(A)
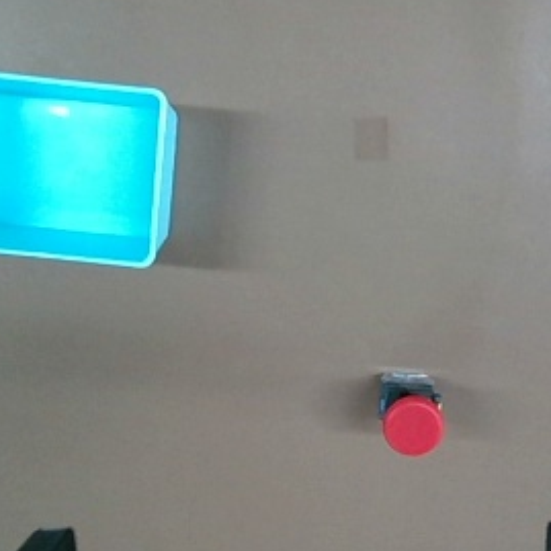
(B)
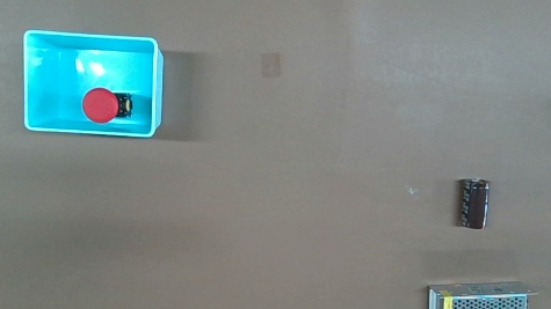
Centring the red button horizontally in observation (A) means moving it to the left.
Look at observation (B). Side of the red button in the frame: left.
